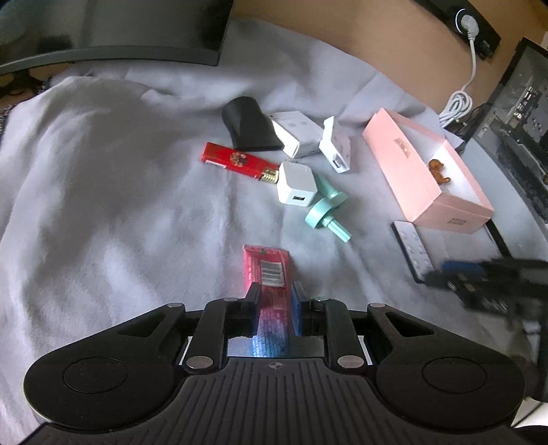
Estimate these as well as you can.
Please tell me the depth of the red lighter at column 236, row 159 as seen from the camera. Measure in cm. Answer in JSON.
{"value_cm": 24.9}

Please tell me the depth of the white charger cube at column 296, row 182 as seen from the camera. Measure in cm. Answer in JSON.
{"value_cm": 24.8}

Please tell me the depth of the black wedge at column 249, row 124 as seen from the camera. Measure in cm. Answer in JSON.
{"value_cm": 26.9}

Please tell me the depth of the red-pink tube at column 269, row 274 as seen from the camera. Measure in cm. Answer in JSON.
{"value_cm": 19.0}

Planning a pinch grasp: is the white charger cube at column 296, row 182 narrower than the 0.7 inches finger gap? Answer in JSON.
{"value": false}

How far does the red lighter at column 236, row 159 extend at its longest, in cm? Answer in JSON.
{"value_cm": 8.1}

